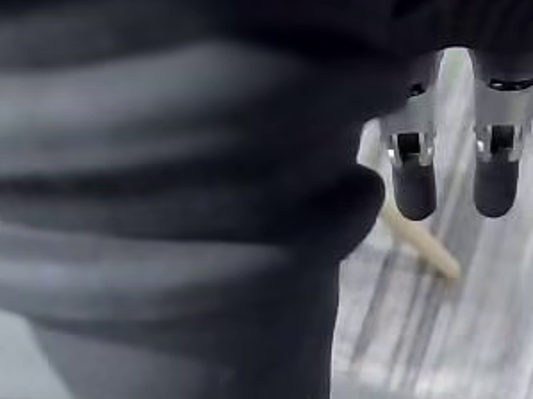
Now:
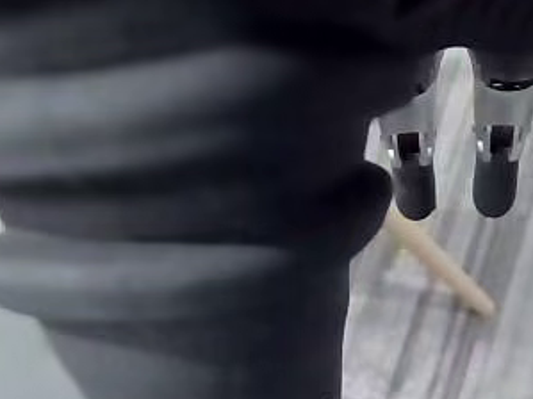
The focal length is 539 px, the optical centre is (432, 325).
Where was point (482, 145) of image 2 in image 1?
on the gripper
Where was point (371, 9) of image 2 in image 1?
on the gripper
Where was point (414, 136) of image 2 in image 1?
on the gripper
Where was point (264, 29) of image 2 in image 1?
on the gripper
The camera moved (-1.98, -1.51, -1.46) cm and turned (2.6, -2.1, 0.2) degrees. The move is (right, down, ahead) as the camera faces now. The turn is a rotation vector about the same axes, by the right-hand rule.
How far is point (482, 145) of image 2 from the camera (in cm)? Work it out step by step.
Match in image 1: it moves with the camera, so can't triangulate
Depth ≈ 16.2 cm
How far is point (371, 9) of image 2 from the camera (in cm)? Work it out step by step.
Match in image 1: it moves with the camera, so can't triangulate
Depth ≈ 4.6 cm
